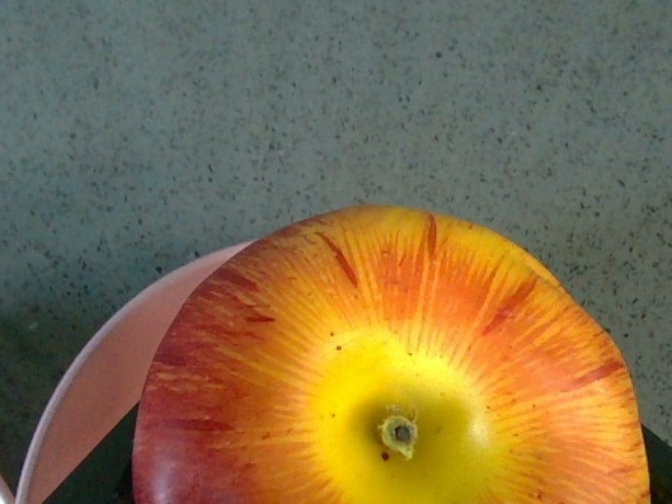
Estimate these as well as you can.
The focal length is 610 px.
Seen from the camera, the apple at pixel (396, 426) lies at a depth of 7 centimeters.
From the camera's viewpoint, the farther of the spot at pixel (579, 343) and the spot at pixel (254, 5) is the spot at pixel (254, 5).
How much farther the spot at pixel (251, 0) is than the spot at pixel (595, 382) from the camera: 21 centimeters.
